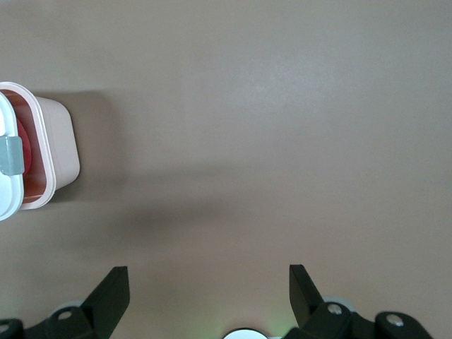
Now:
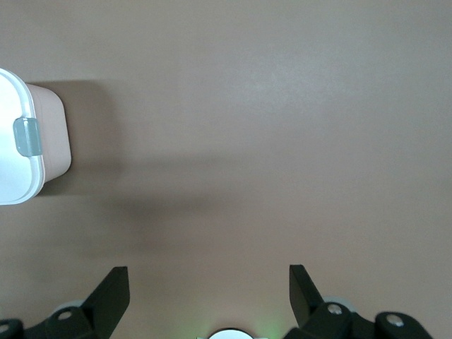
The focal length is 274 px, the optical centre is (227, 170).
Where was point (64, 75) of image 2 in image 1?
[70, 87]
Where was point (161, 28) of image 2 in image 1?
[161, 37]
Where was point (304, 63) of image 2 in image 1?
[302, 63]
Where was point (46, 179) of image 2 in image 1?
[57, 187]
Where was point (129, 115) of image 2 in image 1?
[134, 122]
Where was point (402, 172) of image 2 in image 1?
[406, 164]
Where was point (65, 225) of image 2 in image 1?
[76, 232]
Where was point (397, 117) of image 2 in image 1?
[397, 110]
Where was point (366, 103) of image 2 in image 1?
[365, 98]
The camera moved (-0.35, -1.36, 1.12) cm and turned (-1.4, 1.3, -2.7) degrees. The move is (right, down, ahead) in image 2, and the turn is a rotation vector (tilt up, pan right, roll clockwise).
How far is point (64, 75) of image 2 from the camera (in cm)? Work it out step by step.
In image 1: (70, 87)
Lens distortion: small
With the camera's turn undone = (70, 87) rotated by (1.4, -1.3, 2.7) degrees = (65, 71)
Disparity in y = 71 - 75 = -4 px, too small to triangulate
Estimated depth ≈ 58.8 cm
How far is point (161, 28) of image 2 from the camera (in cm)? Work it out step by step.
In image 1: (161, 37)
Lens distortion: small
With the camera's turn undone = (161, 37) rotated by (1.4, -1.3, 2.7) degrees = (160, 25)
Disparity in y = 25 - 28 = -3 px, too small to triangulate
Estimated depth ≈ 56.1 cm
